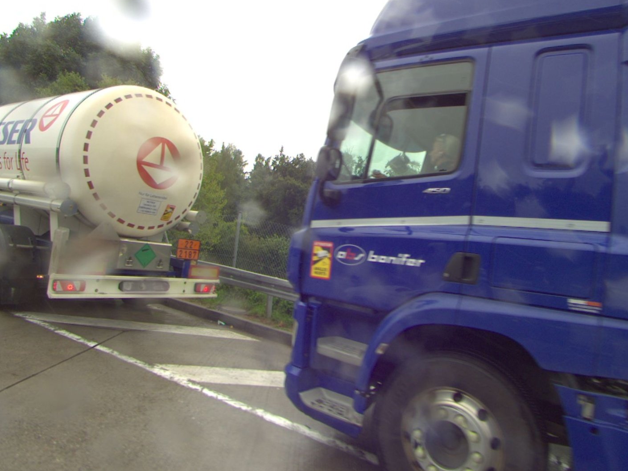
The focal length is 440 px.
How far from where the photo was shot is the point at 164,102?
20.5 ft

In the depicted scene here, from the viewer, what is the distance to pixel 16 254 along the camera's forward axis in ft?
19.0

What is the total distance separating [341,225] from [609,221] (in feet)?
4.97

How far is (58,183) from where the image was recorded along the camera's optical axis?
5.72 metres

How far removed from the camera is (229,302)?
8.58m

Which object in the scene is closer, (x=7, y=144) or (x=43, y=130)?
(x=43, y=130)

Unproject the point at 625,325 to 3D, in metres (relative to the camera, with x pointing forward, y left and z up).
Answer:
(2.10, -1.51, -0.42)

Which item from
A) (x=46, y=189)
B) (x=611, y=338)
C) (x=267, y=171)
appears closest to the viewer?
(x=611, y=338)

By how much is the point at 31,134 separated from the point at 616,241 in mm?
6865

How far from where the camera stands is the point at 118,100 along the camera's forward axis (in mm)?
5767

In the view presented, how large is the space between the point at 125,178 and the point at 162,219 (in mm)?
807

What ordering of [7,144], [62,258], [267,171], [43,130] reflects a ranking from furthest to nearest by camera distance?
[267,171], [7,144], [43,130], [62,258]

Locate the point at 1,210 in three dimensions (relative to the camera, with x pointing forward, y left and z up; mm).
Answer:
(7705, 5388, 406)

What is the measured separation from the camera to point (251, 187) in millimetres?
73650

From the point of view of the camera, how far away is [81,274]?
5263 millimetres

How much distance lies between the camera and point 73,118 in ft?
18.3

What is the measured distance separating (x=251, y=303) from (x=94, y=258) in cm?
368

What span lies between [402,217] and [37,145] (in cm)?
534

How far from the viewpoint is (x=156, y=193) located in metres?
6.10

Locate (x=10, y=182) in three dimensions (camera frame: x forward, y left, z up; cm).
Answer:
(626, 426, 72)

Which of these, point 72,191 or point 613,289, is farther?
point 72,191

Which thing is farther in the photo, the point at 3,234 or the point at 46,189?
the point at 3,234

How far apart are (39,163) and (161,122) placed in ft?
5.56
